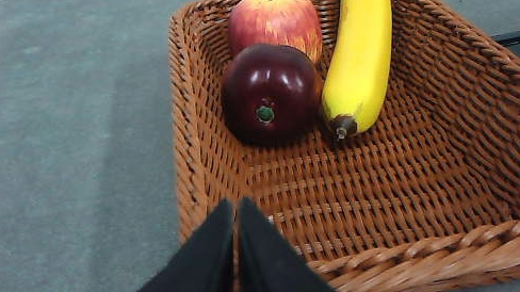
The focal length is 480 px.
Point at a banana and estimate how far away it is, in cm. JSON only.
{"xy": [354, 87], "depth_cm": 29.1}
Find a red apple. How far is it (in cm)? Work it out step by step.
Pixel: (274, 15)
Edges: (229, 19), (319, 27)
Span in the image = sqrt((319 - 229)**2 + (27 - 19)**2) = 90 px
True span ~ 6.6 cm
Depth = focal length * true span / span in the image = 480 * 6.6 / 90 = 35.2 cm
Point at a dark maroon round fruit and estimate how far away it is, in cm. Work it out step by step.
Pixel: (272, 87)
Edges: (263, 144), (278, 45)
Span in the image = sqrt((278 - 263)**2 + (144 - 45)**2) = 100 px
True span ~ 6.3 cm
Depth = focal length * true span / span in the image = 480 * 6.3 / 100 = 30.2 cm
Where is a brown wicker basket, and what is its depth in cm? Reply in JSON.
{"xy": [447, 197], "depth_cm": 26.2}
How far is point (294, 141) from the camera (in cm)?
31.5
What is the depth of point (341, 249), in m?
0.243
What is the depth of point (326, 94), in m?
0.294
